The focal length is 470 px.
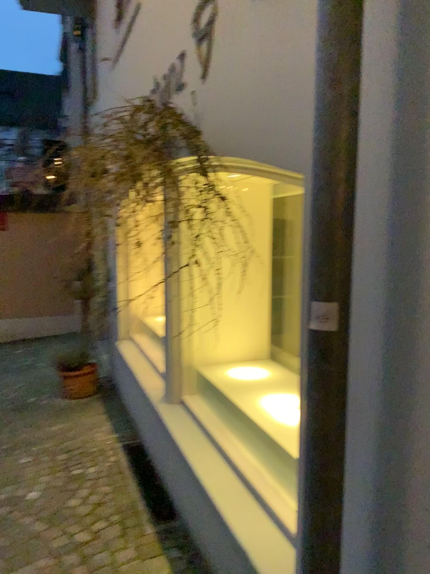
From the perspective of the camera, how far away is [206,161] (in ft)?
5.94

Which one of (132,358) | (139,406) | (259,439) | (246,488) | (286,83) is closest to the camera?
(286,83)

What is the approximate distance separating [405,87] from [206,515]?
1.68m

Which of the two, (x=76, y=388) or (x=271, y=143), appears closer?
(x=271, y=143)

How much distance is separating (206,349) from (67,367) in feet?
7.64

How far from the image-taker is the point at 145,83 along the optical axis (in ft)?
9.07

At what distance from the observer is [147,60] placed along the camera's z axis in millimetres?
2971

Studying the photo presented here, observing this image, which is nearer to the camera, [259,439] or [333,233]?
[333,233]

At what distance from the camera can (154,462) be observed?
2953 mm

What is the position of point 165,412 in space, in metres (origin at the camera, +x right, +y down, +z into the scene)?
(-0.27, 0.74, 2.66)

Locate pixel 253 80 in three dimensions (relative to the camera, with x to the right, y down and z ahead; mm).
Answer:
(122, -624, 1483)

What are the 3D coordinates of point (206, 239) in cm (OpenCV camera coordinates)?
(-3, -18, 205)

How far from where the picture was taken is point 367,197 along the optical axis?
88 cm

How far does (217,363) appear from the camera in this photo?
9.21 feet

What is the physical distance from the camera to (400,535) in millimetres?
885

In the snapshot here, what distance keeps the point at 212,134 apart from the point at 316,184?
1112 mm

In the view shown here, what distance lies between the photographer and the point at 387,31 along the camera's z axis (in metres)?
0.86

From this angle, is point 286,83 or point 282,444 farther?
point 282,444

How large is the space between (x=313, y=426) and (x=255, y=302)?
1.89 m

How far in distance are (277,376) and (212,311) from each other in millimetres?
535

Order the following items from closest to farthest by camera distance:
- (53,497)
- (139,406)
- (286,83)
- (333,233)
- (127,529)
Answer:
(333,233), (286,83), (127,529), (53,497), (139,406)

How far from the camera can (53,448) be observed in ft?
11.1

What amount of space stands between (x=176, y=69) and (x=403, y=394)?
1835 millimetres
